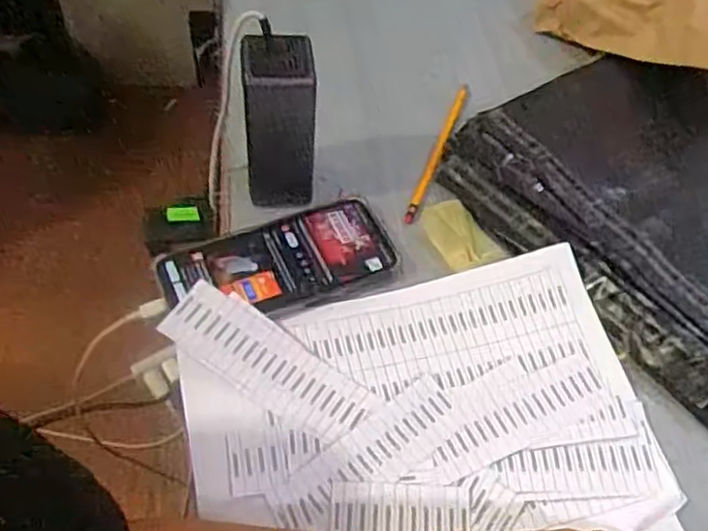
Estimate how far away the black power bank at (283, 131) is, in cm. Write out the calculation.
Opposite edges: (275, 34), (286, 206)
Real size parallel to the image plane ≈ 13.2 cm
Size in the image = √((286 - 275)² + (206 - 34)²) = 172 px
Focal length ≈ 700 px
Distance from the camera = focal length × real size / size in the image = 700 × 13.2 / 172 = 53.7 cm
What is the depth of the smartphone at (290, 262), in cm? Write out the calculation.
Opposite edges: (163, 299), (384, 229)
Real size parallel to the image plane ≈ 17.5 cm
Size in the image = √((384 - 163)² + (299 - 229)²) = 232 px
Distance from the camera = focal length × real size / size in the image = 700 × 17.5 / 232 = 52.8 cm
